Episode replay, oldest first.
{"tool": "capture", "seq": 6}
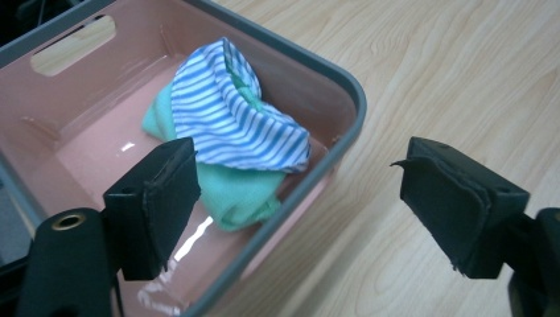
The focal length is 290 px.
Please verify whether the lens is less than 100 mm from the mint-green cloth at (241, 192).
No.
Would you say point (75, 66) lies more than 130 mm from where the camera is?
Yes.
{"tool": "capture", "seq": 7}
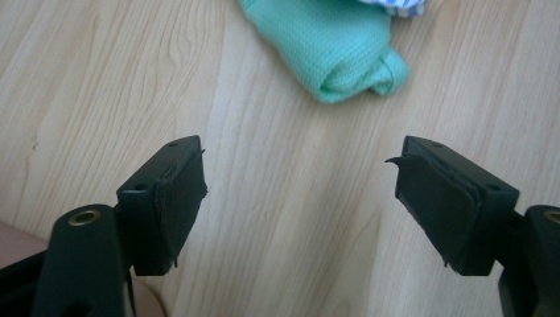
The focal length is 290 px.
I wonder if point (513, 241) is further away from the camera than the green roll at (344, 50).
No.
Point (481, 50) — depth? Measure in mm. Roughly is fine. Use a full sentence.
By my estimate, point (481, 50) is 162 mm from the camera.
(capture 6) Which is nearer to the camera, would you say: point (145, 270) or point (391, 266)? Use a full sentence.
Between point (145, 270) and point (391, 266), the one more in the foreground is point (145, 270).
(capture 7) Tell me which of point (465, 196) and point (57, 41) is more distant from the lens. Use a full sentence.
For point (465, 196) versus point (57, 41), the deeper object is point (57, 41).
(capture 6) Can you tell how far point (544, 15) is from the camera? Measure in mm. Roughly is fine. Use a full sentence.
The camera depth at point (544, 15) is 340 mm.
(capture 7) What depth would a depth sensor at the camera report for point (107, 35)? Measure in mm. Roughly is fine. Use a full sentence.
Looking through the camera, point (107, 35) is about 208 mm away.
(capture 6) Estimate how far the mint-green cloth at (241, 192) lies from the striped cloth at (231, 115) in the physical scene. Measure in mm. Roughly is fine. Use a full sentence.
The straight-line distance between the striped cloth at (231, 115) and the mint-green cloth at (241, 192) is 61 mm.
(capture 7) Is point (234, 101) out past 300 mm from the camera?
No.
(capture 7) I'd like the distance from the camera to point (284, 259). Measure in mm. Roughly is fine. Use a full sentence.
The depth of point (284, 259) is 162 mm.
